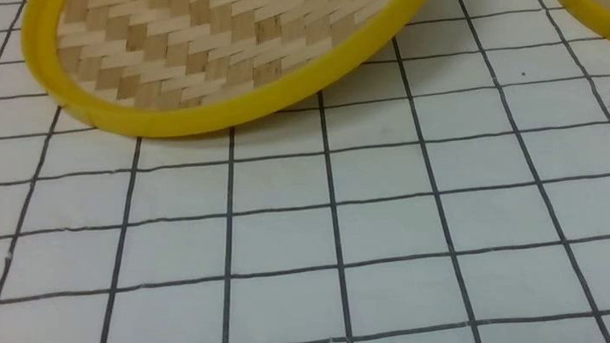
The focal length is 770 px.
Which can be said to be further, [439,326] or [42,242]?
[42,242]

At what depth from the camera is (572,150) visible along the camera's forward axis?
1.200 feet

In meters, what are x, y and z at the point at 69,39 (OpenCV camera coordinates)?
(-0.127, -0.071, 0.435)

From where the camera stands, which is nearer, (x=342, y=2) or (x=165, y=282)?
(x=165, y=282)

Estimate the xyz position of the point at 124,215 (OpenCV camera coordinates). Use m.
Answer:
(-0.079, 0.020, 0.346)

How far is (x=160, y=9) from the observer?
17.60 inches

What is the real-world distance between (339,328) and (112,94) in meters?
0.188

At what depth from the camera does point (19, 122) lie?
406mm

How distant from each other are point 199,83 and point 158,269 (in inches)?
4.83

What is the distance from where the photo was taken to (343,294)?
302 millimetres

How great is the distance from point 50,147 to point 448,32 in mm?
232

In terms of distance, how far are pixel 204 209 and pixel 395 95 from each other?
0.126 meters

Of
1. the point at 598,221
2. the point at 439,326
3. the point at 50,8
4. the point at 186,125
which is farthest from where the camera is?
the point at 50,8

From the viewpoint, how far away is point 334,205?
34.3 centimetres

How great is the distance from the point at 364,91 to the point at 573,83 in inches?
4.42

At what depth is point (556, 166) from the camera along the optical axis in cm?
35.6

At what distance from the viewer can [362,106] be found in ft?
1.322

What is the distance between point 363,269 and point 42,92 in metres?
0.216

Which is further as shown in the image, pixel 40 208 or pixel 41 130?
pixel 41 130

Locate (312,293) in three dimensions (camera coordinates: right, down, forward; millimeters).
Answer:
(3, 48, 303)

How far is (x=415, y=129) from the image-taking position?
0.385 meters

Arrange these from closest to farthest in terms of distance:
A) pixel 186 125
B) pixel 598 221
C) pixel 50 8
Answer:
pixel 598 221
pixel 186 125
pixel 50 8

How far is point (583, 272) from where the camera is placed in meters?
0.303
